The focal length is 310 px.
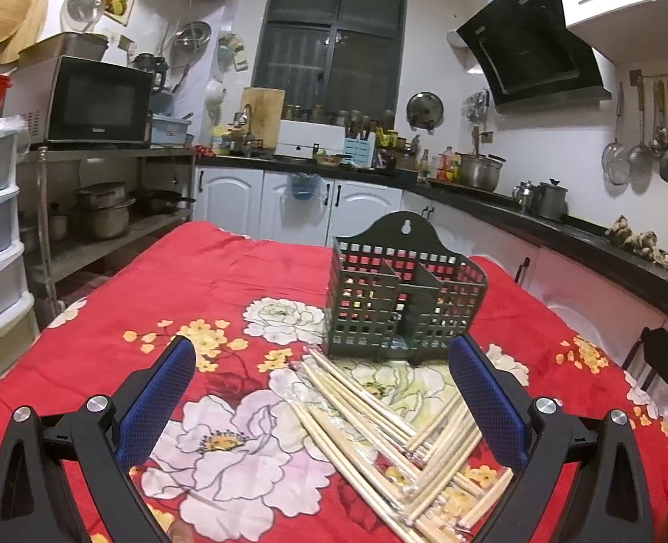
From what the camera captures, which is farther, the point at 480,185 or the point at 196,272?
the point at 480,185

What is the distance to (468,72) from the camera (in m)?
1.916

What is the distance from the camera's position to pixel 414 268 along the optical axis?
380mm

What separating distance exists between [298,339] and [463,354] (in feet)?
0.895

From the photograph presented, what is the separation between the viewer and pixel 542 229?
0.580m

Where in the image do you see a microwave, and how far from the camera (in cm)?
(82,101), 56.2 cm

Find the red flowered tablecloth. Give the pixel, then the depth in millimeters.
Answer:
(217, 289), 430 millimeters

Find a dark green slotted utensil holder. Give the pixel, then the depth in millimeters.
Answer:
(405, 296), 336 millimeters

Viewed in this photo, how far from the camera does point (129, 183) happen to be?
1.479 meters

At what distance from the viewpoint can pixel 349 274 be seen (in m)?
0.299

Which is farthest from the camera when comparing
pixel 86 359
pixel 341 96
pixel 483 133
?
pixel 341 96

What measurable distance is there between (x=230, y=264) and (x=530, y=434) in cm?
52.3

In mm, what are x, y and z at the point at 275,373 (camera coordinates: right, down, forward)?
(-56, 101, 290)

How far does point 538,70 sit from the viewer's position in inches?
37.95

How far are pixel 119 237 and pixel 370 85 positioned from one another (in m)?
2.060

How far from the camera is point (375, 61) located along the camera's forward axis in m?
2.029

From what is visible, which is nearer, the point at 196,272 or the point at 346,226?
the point at 196,272

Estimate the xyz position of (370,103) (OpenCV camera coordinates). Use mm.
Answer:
(294, -1295, 2127)

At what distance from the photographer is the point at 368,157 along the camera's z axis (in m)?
2.151

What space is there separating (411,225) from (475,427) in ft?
0.785
